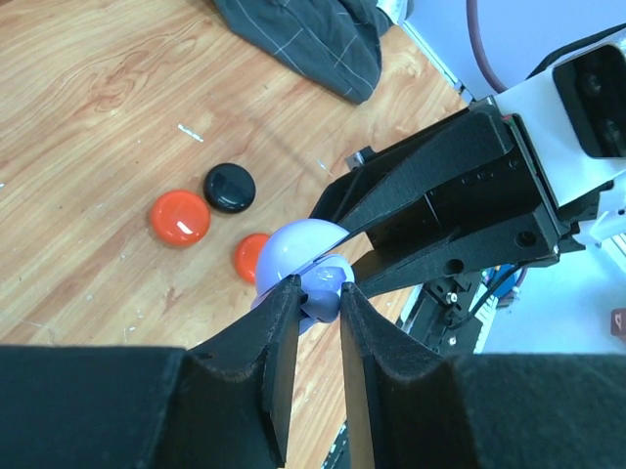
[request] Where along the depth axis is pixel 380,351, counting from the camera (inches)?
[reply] I'd estimate 3.1 inches.
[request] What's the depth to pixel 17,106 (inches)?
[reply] The depth is 11.8 inches.
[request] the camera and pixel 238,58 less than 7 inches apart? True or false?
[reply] false
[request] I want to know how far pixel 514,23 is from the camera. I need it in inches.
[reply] Estimated at 22.6 inches.
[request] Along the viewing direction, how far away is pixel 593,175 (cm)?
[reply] 16.1 centimeters from the camera.
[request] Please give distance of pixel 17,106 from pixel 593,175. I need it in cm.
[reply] I'd say 39.0 centimeters.
